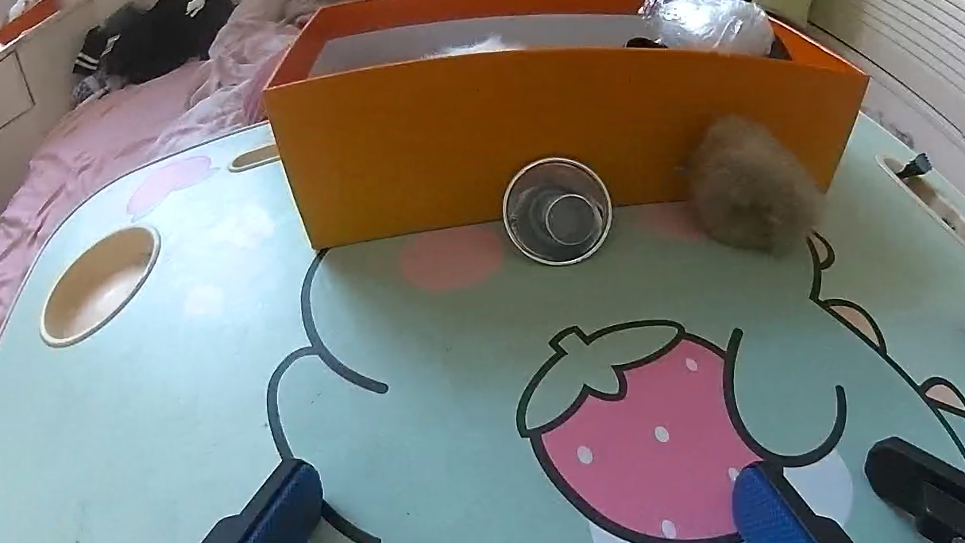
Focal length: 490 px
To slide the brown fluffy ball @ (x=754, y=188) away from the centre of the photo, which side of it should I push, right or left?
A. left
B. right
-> A.
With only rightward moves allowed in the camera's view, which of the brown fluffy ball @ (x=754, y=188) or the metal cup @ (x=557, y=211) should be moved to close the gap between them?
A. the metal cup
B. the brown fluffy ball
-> A.
